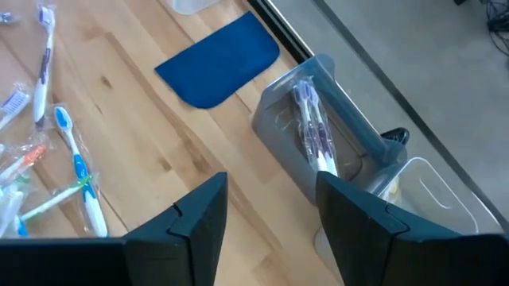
How far apart are the fingertips and the grey bin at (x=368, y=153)? A rough figure will do.
The grey bin lies roughly 0.36 meters from the fingertips.
How far left or right should I steer the arm to line up with the blue toothbrush at (x=64, y=122)? A rough figure will do.
The horizontal offset in the image from the tool tip to the blue toothbrush at (x=64, y=122) is 0.24 meters left.
The blue toothbrush at (x=64, y=122) — how far ahead of the fingertips along the approach axis? A rough figure will do.
The approach depth from the fingertips to the blue toothbrush at (x=64, y=122) is about 0.21 meters.
